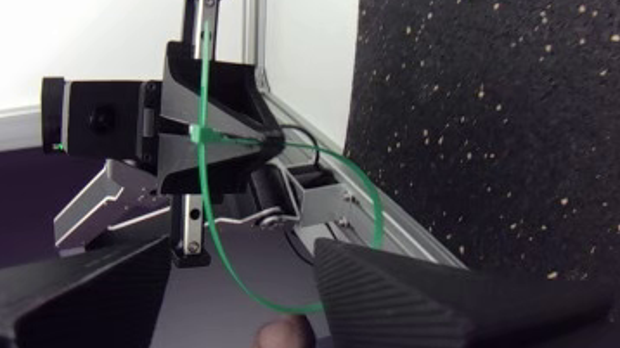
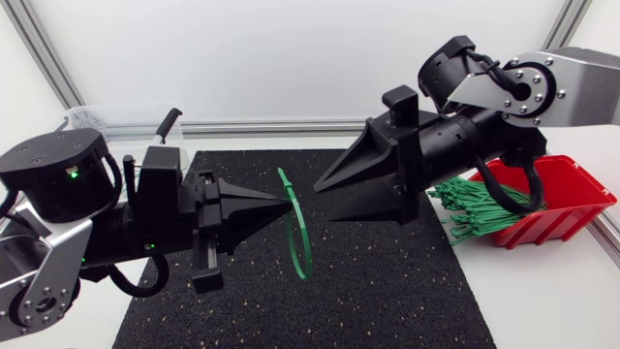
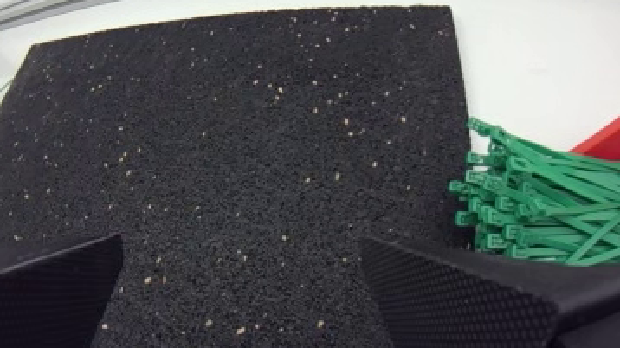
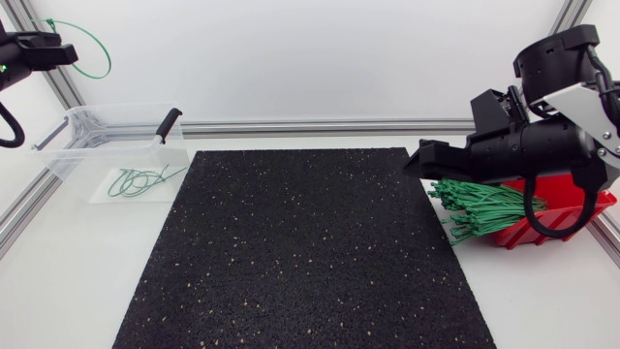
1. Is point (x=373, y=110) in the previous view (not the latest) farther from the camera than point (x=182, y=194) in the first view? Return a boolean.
true
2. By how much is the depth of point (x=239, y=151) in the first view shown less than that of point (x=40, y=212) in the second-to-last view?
0.205 m
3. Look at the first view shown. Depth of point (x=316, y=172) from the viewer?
roughly 0.526 m
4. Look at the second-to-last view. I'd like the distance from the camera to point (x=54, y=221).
roughly 0.339 m
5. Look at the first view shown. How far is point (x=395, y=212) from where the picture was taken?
roughly 0.441 m
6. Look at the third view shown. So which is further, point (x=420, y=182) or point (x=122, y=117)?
point (x=122, y=117)
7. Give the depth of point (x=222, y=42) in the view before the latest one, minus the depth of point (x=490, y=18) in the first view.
0.119 m
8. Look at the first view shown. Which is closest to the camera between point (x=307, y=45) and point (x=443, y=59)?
point (x=443, y=59)
